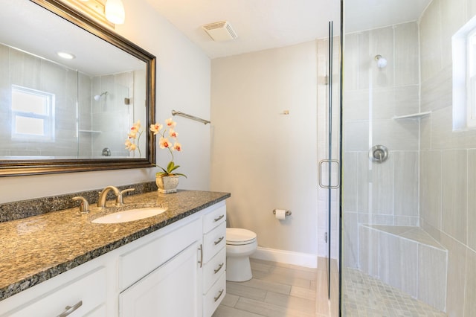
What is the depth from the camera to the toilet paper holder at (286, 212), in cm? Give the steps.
Edges: (272, 211), (291, 213)
Physical size across the line of sight: about 20.8 cm
Size in pixels = sqrt((291 - 272)^2 + (213 - 211)^2) = 19 px
Focal length: about 220 px
Distance from the camera = focal length * physical size / size in pixels = 220 * 20.8 / 19 = 240.8 cm
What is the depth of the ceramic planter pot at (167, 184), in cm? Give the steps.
Edges: (155, 183), (178, 183)
Physical size across the line of sight: about 17.4 cm
Size in pixels = 178 - 155 = 23 px
Distance from the camera = focal length * physical size / size in pixels = 220 * 17.4 / 23 = 166.4 cm
